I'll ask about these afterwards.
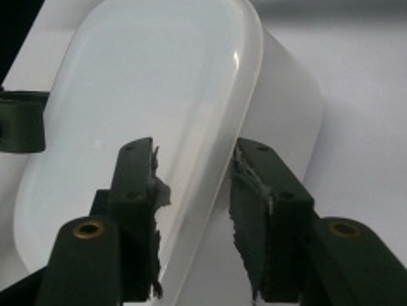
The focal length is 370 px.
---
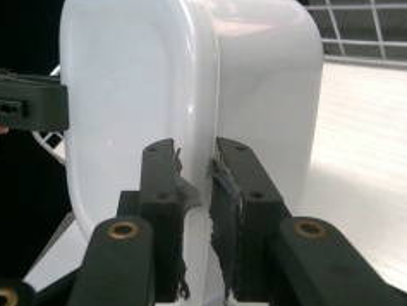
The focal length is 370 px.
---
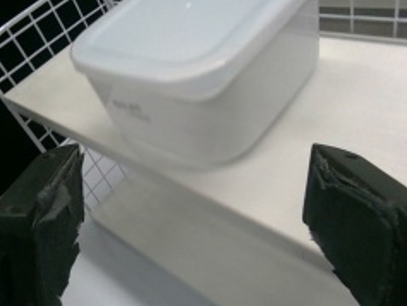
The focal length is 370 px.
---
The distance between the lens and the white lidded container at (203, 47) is 17.1 centimeters.
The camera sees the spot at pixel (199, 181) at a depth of 19.8 centimeters.
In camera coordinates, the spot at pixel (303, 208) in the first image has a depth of 7.2 centimeters.
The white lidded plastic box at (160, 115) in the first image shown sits 11.8 centimeters from the camera.
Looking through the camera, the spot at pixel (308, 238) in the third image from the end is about 7.3 centimeters away.
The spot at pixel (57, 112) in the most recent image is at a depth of 27.9 centimeters.
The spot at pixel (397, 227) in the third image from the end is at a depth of 13.7 centimeters.
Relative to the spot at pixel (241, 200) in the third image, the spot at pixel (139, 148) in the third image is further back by 4.3 centimeters.
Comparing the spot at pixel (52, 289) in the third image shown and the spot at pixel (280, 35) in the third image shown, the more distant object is the spot at pixel (280, 35) in the third image shown.
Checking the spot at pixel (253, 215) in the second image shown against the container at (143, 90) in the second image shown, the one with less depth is the spot at pixel (253, 215) in the second image shown.
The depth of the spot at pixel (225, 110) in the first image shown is 9.7 centimeters.
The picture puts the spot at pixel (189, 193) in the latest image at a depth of 19.8 centimeters.
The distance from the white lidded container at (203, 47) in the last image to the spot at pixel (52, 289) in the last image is 12.7 centimeters.
